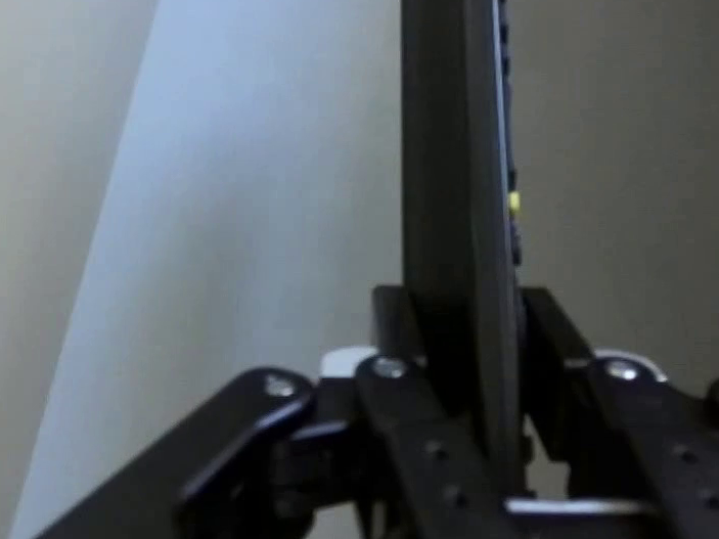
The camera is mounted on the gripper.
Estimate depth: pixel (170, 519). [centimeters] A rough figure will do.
9 centimeters
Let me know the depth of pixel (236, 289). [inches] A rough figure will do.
12 inches
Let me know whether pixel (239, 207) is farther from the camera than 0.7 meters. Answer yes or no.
no
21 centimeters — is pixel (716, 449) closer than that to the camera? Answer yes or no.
yes
